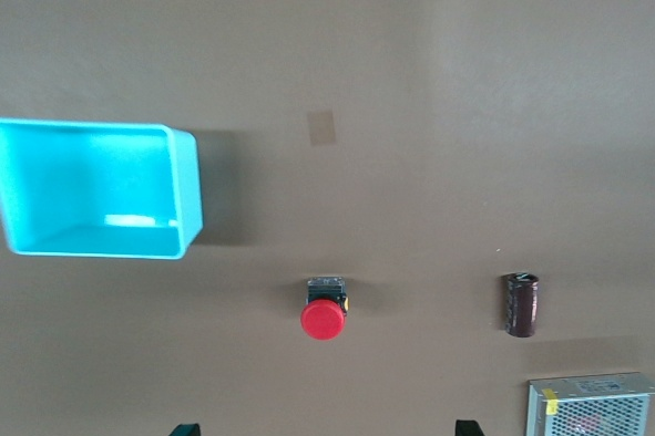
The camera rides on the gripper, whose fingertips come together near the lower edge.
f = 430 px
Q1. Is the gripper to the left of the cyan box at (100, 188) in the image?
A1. No

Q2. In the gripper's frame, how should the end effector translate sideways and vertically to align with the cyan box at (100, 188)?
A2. 9.5 in left, 4.7 in up

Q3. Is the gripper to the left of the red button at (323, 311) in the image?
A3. No

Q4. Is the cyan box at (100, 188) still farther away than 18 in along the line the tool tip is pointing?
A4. No

